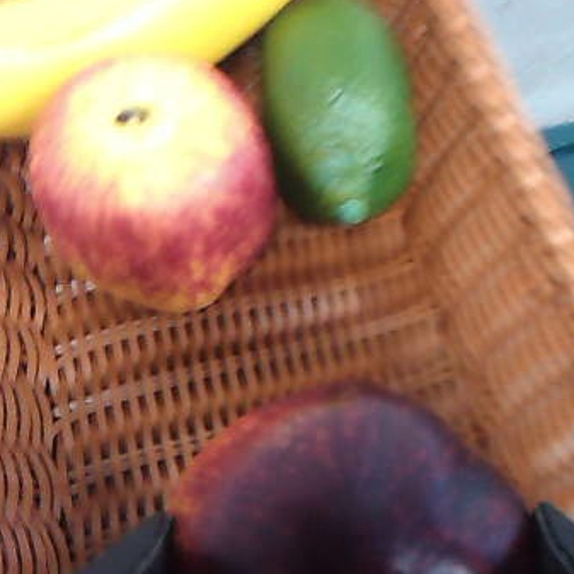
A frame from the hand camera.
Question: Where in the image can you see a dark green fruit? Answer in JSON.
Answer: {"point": [339, 106]}

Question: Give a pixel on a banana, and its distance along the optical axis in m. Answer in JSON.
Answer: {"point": [57, 19], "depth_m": 0.24}

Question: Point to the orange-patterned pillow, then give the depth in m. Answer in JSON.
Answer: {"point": null, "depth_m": null}

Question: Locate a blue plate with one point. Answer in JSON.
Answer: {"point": null}

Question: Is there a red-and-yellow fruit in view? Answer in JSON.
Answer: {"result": true}

